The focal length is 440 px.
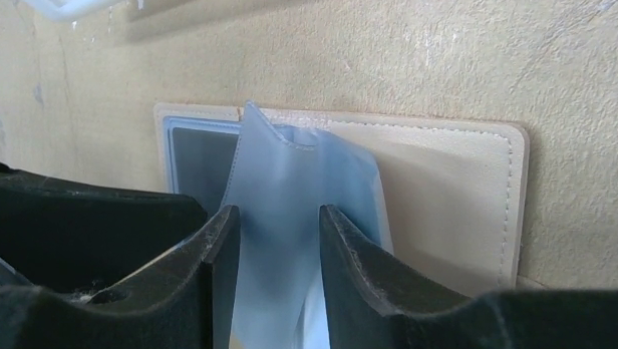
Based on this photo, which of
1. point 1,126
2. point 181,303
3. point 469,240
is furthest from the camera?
point 1,126

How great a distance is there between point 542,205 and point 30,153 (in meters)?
0.356

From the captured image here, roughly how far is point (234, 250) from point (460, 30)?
87 mm

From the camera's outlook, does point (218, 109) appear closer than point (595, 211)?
No

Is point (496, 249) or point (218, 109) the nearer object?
point (496, 249)

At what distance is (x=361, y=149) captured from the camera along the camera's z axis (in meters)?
0.140

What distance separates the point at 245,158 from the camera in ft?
0.514

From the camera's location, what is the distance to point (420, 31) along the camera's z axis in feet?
0.398

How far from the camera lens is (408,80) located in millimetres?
127

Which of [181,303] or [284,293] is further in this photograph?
[284,293]

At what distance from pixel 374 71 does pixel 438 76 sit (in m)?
0.020

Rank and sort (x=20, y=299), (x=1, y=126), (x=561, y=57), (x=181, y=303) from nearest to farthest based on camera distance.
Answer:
1. (x=20, y=299)
2. (x=181, y=303)
3. (x=561, y=57)
4. (x=1, y=126)

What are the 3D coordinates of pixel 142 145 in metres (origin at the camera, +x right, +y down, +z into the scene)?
(-0.087, -0.015, 0.224)

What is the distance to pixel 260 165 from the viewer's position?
5.91 inches

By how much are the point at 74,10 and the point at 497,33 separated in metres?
0.161

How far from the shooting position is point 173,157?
0.209 m

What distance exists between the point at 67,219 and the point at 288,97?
96 millimetres

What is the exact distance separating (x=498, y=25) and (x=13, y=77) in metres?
0.347

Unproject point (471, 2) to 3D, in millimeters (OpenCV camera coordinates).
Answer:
(41, -44, 112)

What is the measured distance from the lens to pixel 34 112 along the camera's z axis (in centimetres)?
30.7

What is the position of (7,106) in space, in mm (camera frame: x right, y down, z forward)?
(-248, -56, 342)

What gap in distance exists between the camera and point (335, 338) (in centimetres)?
10.7

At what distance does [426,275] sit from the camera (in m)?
0.137
